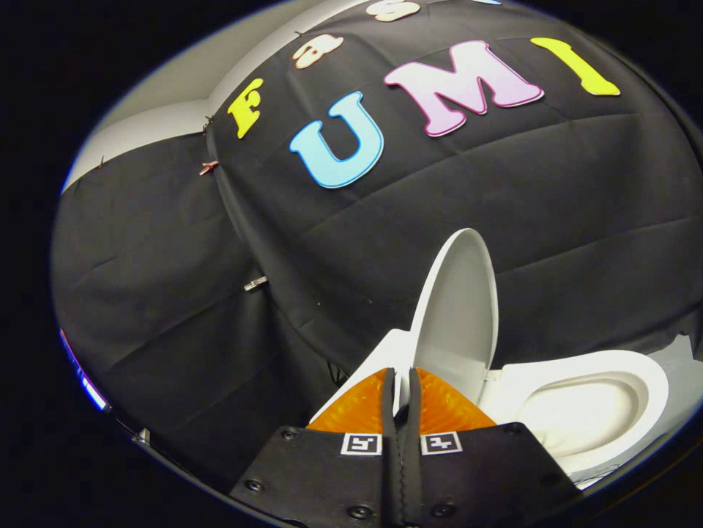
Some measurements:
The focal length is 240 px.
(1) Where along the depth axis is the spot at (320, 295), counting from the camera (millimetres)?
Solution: 1013mm.
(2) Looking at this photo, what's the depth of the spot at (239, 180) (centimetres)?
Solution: 105.8cm.
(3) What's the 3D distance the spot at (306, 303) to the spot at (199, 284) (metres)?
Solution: 0.506m.
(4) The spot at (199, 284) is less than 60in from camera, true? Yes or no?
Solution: Yes.
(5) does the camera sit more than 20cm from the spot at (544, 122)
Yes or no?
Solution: Yes.
